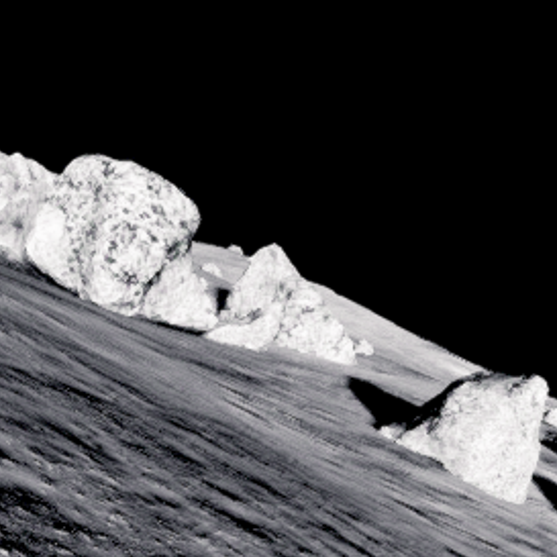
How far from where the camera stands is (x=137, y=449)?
8938 mm

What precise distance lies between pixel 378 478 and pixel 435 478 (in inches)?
208

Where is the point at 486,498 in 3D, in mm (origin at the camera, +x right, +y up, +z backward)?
(7293, -7930, -23451)

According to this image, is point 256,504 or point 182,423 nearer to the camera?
point 256,504

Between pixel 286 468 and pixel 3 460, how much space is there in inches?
345

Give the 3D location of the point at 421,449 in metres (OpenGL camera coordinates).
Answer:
(5.60, -6.96, -26.30)

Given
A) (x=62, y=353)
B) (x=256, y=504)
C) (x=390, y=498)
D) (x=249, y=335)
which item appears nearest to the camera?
(x=256, y=504)

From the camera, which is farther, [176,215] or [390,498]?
[176,215]

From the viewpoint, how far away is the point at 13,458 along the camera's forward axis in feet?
19.9

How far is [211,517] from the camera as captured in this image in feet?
25.1

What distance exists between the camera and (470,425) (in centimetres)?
2551

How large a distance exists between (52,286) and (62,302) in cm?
896

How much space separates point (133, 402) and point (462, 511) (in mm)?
12047

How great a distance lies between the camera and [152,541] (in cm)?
585

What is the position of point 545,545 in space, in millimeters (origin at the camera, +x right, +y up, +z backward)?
(8117, -8295, -20290)

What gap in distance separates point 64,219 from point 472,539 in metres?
24.9

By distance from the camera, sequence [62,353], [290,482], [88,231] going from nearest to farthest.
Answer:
[290,482], [62,353], [88,231]

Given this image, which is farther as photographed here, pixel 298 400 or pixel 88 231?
pixel 88 231

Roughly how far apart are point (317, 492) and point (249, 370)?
17991 mm

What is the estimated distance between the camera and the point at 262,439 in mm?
15720

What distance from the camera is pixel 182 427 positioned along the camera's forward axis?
12426mm

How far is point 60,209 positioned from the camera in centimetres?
3359

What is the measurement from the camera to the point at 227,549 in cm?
678
